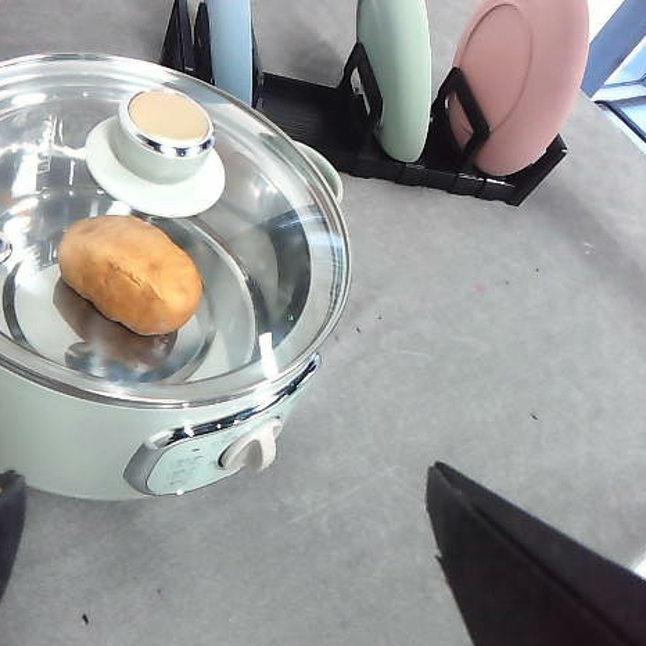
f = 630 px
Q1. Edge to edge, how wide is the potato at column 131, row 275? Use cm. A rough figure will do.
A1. 6 centimeters

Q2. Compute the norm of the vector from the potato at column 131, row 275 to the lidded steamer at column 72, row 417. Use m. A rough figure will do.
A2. 0.11 meters

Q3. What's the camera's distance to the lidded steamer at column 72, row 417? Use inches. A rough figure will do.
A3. 11 inches

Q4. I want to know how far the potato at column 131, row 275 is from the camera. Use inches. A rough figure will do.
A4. 14 inches

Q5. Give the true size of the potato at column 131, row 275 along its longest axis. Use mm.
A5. 91 millimeters

